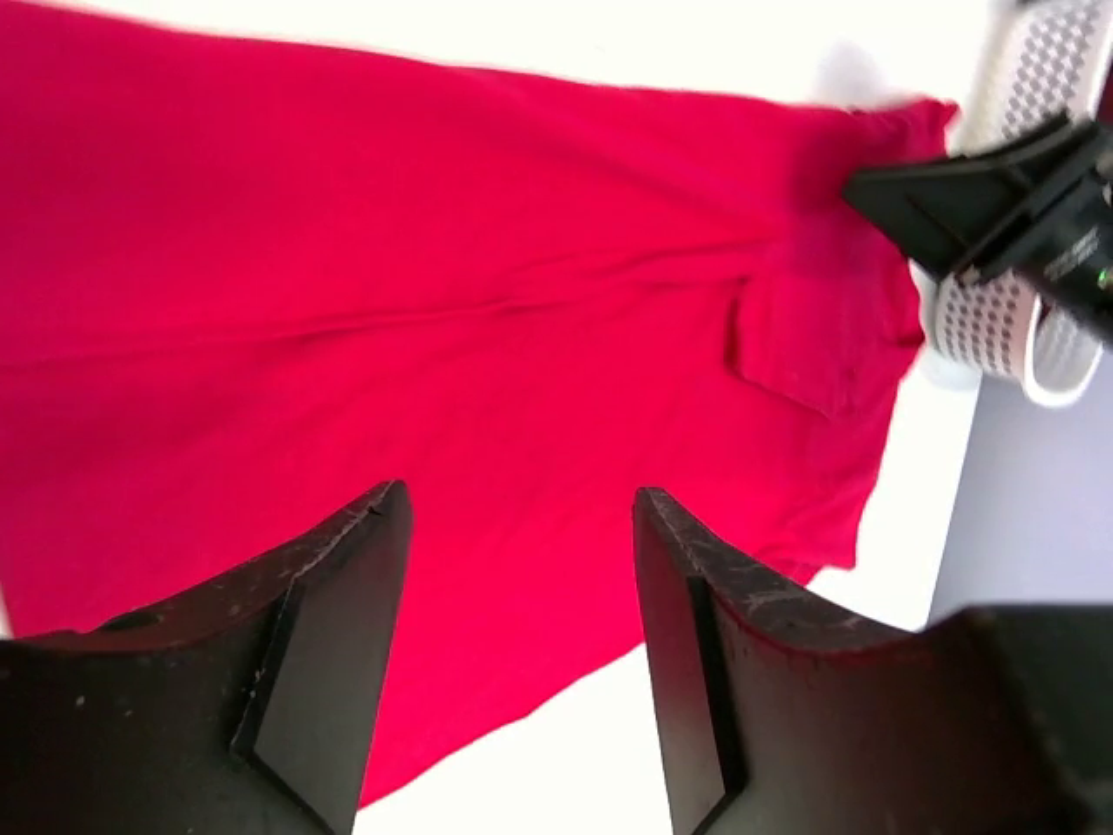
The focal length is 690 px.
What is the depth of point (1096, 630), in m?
0.034
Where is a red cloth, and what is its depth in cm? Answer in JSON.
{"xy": [306, 273], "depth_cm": 25.5}
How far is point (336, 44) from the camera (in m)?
0.247
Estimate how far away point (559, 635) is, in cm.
39.1
